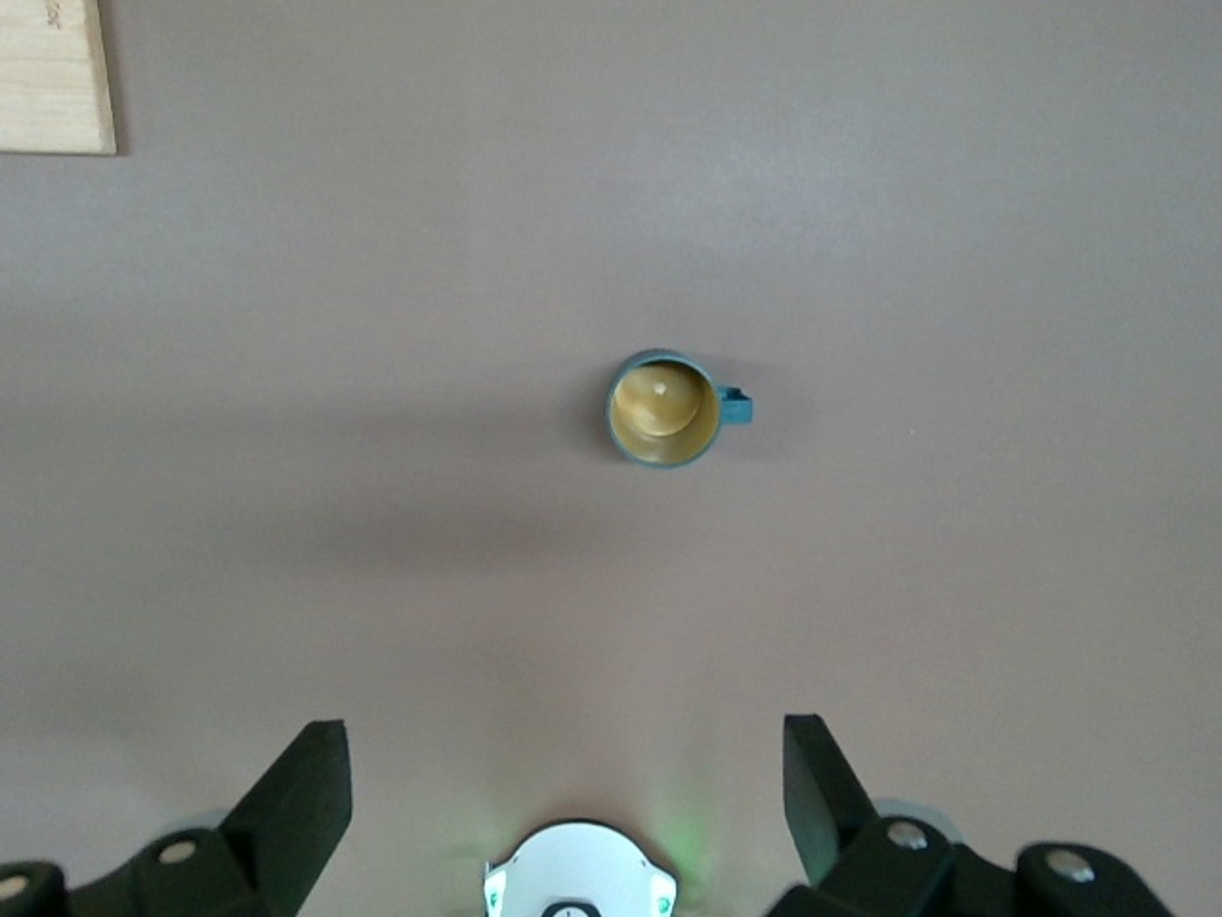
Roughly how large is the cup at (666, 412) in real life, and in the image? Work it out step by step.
Actual size: about 9.4 cm
Edge pixels: (614, 379), (712, 442)
Apparent size = sqrt((712 - 614)^2 + (442 - 379)^2) = 117 px
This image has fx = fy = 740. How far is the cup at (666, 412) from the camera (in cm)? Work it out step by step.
Distance from the camera = focal length * actual size / apparent size = 740 * 9.4 / 117 = 59.5 cm
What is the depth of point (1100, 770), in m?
0.686
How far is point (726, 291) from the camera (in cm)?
59.4
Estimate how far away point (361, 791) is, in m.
0.718
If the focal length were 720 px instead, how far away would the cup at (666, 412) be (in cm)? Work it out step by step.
Distance from the camera = focal length * actual size / apparent size = 720 * 9.4 / 117 = 57.8 cm
